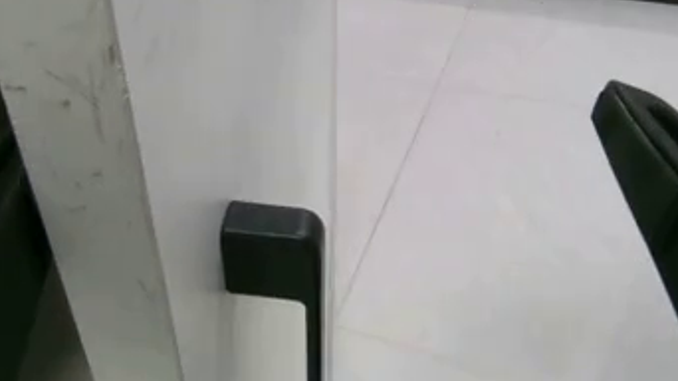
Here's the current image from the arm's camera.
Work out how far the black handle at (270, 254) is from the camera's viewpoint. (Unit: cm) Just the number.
13.9
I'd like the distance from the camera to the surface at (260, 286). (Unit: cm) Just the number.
14.4
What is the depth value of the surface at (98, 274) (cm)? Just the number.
10.2
